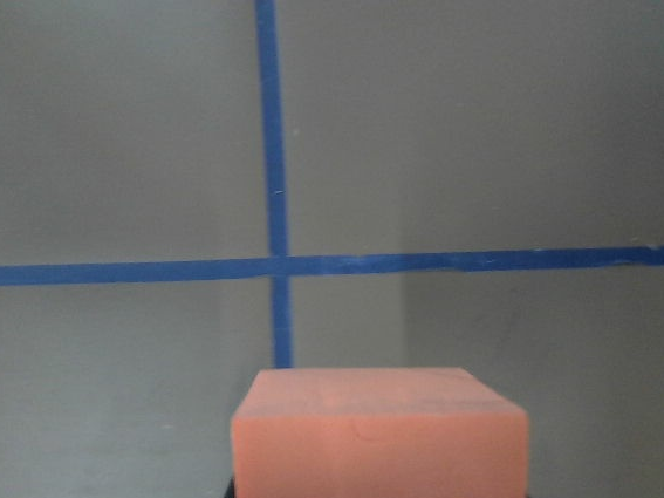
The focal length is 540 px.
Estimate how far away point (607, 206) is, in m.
0.268
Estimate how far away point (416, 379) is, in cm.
16.9
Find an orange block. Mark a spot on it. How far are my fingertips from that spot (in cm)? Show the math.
Where the fingertips would meet: pixel (366, 479), depth ≈ 16.0 cm
Orange block: pixel (365, 465), depth ≈ 12.0 cm
Ahead = object depth - fingertip depth = 12.0 - 16.0 = -4.0 cm
Right of the fingertips ≈ -0.3 cm
Down from the fingertips ≈ -1.7 cm
Straight-line distance = √(ahead² + right² + down²) = √((-4.0)² + (-0.3)² + (-1.7)²) = 4.4 cm
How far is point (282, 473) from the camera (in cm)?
12.0
